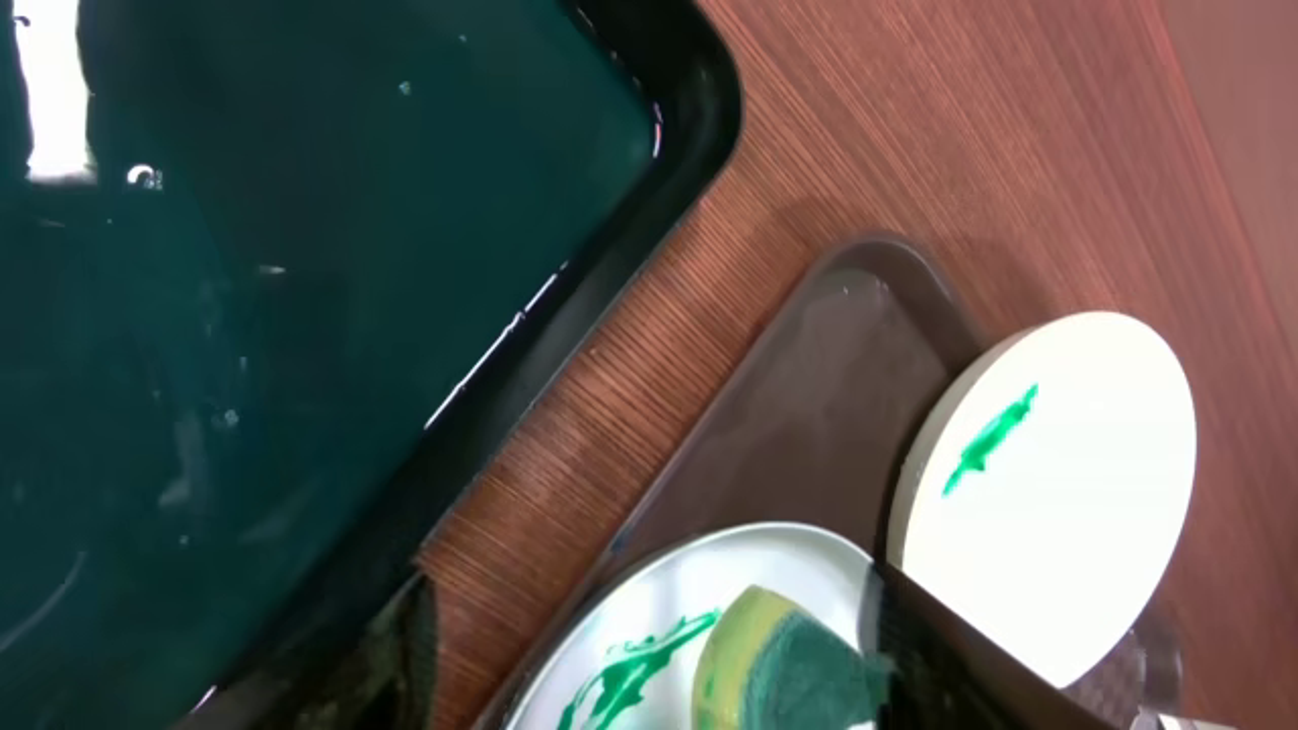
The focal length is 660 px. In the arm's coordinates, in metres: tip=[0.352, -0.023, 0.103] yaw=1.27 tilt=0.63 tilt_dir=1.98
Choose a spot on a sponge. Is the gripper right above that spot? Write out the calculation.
Sponge: at (781, 676)
Going straight down, the gripper lands at: (463, 458)
Gap right in the image ≈ 0.098 m
Gap up in the image ≈ -0.077 m
Image right, in the arm's axes = (cos(yaw), sin(yaw)) = (cos(1.27), sin(1.27)) = (0.296, 0.955)
Image up, in the arm's axes = (-sin(yaw), cos(yaw)) = (-0.955, 0.296)
Move = gap right × image right + gap up × image up = 0.098 × (0.296, 0.955) + (-0.077) × (-0.955, 0.296) = (0.103, 0.071) m
Goal = tip + move = (0.352, -0.023) + (0.103, 0.071) = (0.455, 0.048) m
Distance to move = √(0.103² + 0.071²) = 0.125 m
Lined up (within 0.02 m)? 0.125 ≥ 0.02, so no
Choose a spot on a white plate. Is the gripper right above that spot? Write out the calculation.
White plate: at (791, 558)
Going straight down, the gripper lands at: (463, 458)
Gap right in the image ≈ 0.122 m
Gap up in the image ≈ -0.048 m
Image right, in the arm's axes = (cos(yaw), sin(yaw)) = (cos(1.27), sin(1.27)) = (0.296, 0.955)
Image up, in the arm's axes = (-sin(yaw), cos(yaw)) = (-0.955, 0.296)
Move = gap right × image right + gap up × image up = 0.122 × (0.296, 0.955) + (-0.048) × (-0.955, 0.296) = (0.082, 0.102) m
Goal = tip + move = (0.352, -0.023) + (0.082, 0.102) = (0.434, 0.079) m
Distance to move = √(0.082² + 0.102²) = 0.131 m
Lined up (within 0.02 m)? 0.131 ≥ 0.02, so no
